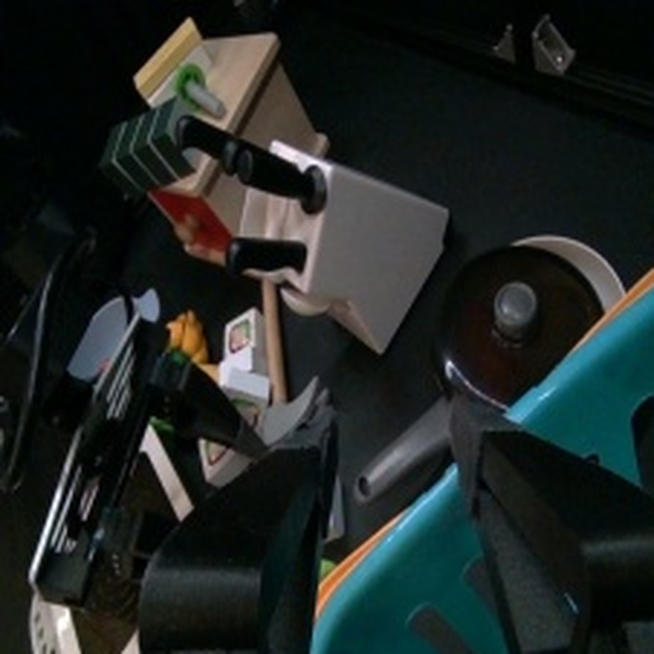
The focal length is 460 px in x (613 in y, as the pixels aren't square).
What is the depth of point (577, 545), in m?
0.07
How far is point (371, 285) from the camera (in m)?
0.37
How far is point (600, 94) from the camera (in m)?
0.40
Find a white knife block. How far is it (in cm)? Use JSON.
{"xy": [374, 244], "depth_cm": 35.7}
